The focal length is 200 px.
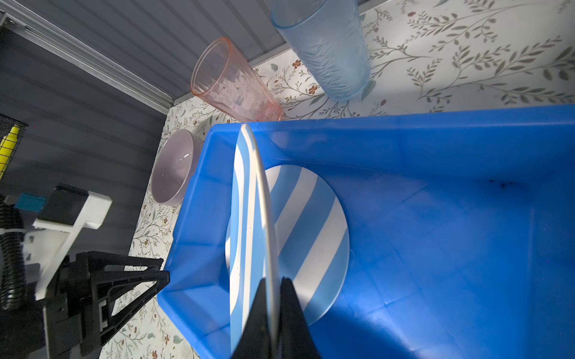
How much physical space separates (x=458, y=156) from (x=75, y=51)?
2.673 ft

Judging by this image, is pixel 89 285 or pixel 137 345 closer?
pixel 89 285

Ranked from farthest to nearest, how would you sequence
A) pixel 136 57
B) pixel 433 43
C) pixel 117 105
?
pixel 117 105, pixel 136 57, pixel 433 43

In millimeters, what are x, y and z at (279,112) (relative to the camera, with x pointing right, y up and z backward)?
(3, 105, -360)

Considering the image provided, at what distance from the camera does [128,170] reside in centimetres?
62.1

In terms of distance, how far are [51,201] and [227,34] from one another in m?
0.42

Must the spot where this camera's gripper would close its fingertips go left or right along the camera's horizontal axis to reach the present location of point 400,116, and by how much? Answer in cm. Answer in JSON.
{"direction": "right", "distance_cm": 9.6}

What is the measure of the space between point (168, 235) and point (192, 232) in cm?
22.7

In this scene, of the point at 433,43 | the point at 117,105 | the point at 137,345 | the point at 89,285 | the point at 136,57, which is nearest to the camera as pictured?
the point at 89,285

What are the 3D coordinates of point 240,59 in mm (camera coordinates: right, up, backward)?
(-49, 146, -271)

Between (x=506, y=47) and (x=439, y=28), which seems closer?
(x=506, y=47)

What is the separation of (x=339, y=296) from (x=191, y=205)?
22.2 cm

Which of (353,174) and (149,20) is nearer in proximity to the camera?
(353,174)

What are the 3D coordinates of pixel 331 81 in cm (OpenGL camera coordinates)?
(7.1, 11.4, -26.2)

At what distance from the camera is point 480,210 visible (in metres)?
0.18

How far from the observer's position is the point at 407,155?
18.8cm

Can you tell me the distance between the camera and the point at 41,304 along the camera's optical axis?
176 millimetres

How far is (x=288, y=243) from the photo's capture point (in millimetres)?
277

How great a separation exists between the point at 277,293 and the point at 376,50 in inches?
13.12

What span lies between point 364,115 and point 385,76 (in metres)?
0.06

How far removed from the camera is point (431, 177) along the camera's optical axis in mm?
209

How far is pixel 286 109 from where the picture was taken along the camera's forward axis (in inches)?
14.32

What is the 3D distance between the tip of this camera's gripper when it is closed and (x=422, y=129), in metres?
0.14

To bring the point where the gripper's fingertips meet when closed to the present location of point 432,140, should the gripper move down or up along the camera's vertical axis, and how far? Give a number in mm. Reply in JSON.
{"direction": "up", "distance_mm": 75}

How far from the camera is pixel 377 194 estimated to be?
234 millimetres

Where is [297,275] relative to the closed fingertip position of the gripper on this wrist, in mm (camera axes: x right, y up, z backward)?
(27, -70, -162)

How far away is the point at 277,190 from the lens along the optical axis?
12.20 inches
